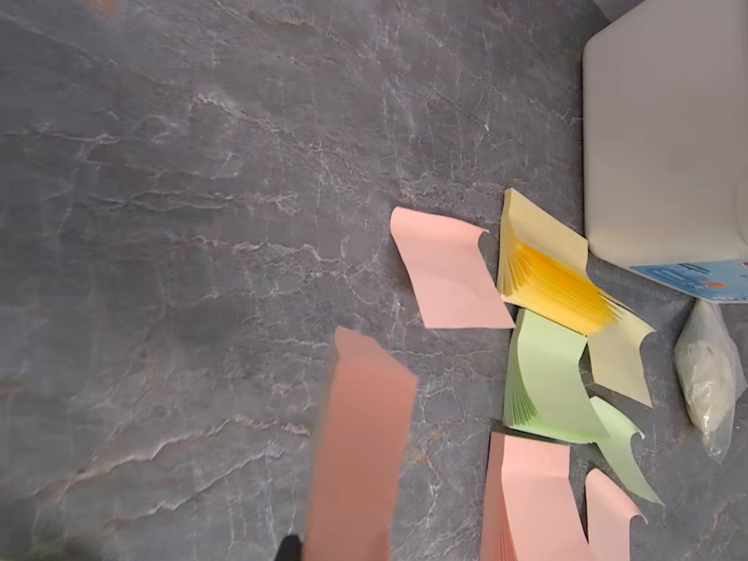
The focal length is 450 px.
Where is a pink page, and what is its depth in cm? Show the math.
Pixel: (452, 281)
Opposite edges: (431, 214), (468, 327)
Size in the image = √((468 - 431)² + (327 - 214)²) = 119 px
Physical size ≈ 6.6 cm
Distance = focal length × physical size / size in the image = 450 × 6.6 / 119 = 25.0 cm
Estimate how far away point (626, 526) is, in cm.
37.5
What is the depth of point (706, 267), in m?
0.361
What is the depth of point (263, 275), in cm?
21.1
